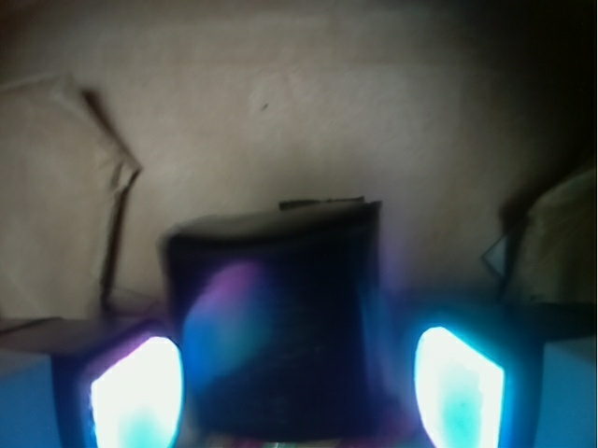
[request] What is the distance between the camera and point [137, 18] in millimeters?
[reply] 68
[request] Estimate how far from the lens the black box near [280, 318] is. (Unit: millimeters)
[reply] 56
[request] Need depth of point [119, 54] from the camera. (Unit: millimeters)
[reply] 71
